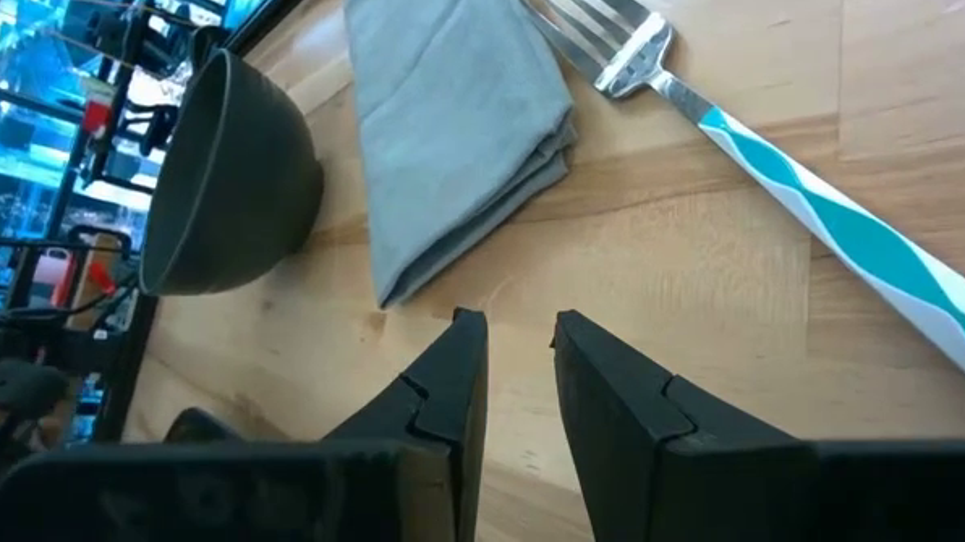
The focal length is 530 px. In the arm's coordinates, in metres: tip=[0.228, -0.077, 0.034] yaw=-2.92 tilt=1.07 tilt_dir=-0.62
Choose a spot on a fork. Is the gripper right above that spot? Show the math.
Fork: pixel (949, 308)
Where the gripper would land: (661, 358)
Error right in the image ≈ 0.061 m
Error up in the image ≈ 0.002 m
Image right, in the arm's axes = (cos(yaw), sin(yaw)) = (cos(-2.92), sin(-2.92)) = (-0.976, -0.220)
Image up, in the arm's axes = (-sin(yaw), cos(yaw)) = (0.220, -0.976)
Move = error right × image right + error up × image up = 0.061 × (-0.976, -0.220) + 0.002 × (0.220, -0.976) = (-0.059, -0.015) m
New position = tip + move = (0.228, -0.077) + (-0.059, -0.015) = (0.169, -0.092) m
Distance to move = √((-0.059)² + (-0.015)²) = 0.061 m
Lined up (within 0.02 m)? 0.061 ≥ 0.02, so no
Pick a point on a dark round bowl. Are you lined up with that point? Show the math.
Dark round bowl: pixel (237, 196)
Where the gripper would land: (661, 358)
Error right in the image ≈ -0.187 m
Error up in the image ≈ 0.095 m
Image right, in the arm's axes = (cos(yaw), sin(yaw)) = (cos(-2.92), sin(-2.92)) = (-0.976, -0.220)
Image up, in the arm's axes = (-sin(yaw), cos(yaw)) = (0.220, -0.976)
Move = error right × image right + error up × image up = -0.187 × (-0.976, -0.220) + 0.095 × (0.220, -0.976) = (0.203, -0.052) m
New position = tip + move = (0.228, -0.077) + (0.203, -0.052) = (0.431, -0.129) m
Distance to move = √(0.203² + (-0.052)²) = 0.210 m
Lined up (within 0.02 m)? 0.210 ≥ 0.02, so no
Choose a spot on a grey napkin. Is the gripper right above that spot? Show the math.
Grey napkin: pixel (460, 88)
Where the gripper would land: (661, 358)
Error right in the image ≈ -0.071 m
Error up in the image ≈ 0.120 m
Image right, in the arm's axes = (cos(yaw), sin(yaw)) = (cos(-2.92), sin(-2.92)) = (-0.976, -0.220)
Image up, in the arm's axes = (-sin(yaw), cos(yaw)) = (0.220, -0.976)
Move = error right × image right + error up × image up = -0.071 × (-0.976, -0.220) + 0.120 × (0.220, -0.976) = (0.096, -0.101) m
New position = tip + move = (0.228, -0.077) + (0.096, -0.101) = (0.324, -0.178) m
Distance to move = √(0.096² + (-0.101)²) = 0.139 m
Lined up (within 0.02 m)? 0.139 ≥ 0.02, so no
